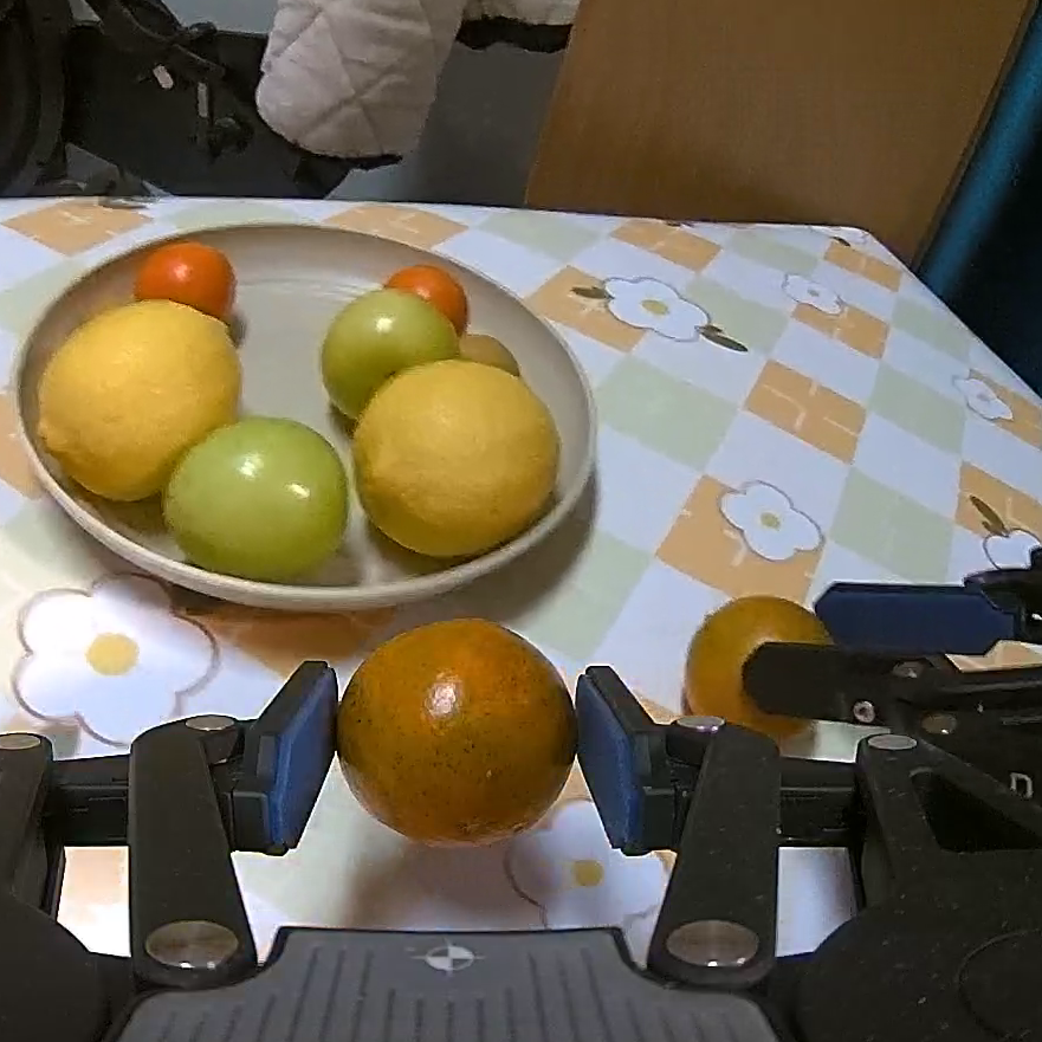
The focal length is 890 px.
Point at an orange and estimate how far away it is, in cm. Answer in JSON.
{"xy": [455, 735], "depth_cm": 13.5}
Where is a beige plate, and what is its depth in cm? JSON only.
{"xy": [297, 274], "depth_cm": 35.7}
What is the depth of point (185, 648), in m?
0.232
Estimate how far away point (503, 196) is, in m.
1.290
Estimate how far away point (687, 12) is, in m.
0.544
